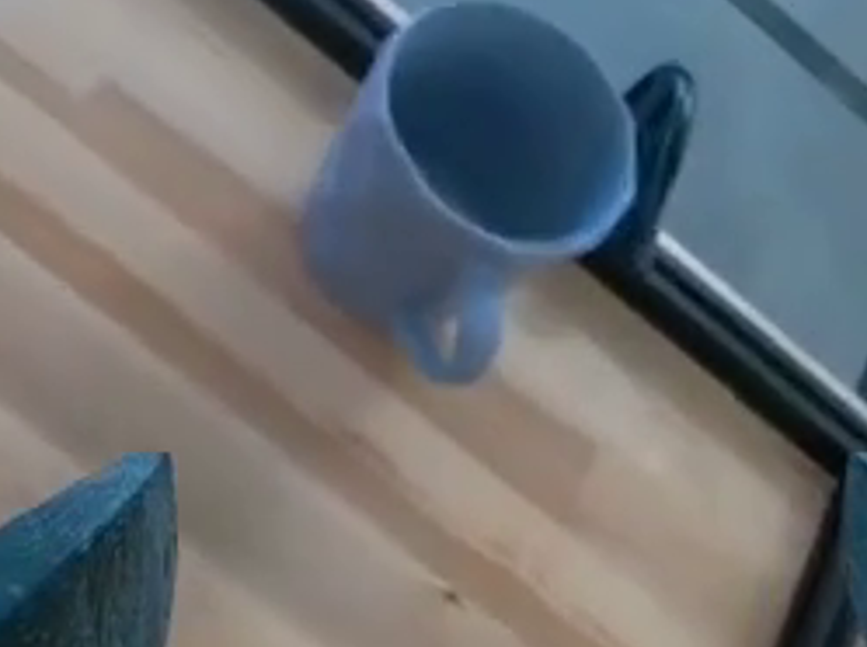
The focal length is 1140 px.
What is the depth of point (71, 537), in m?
0.086
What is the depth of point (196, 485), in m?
0.365
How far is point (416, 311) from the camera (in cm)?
37.8
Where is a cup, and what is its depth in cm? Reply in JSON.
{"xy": [475, 182], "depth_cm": 40.5}
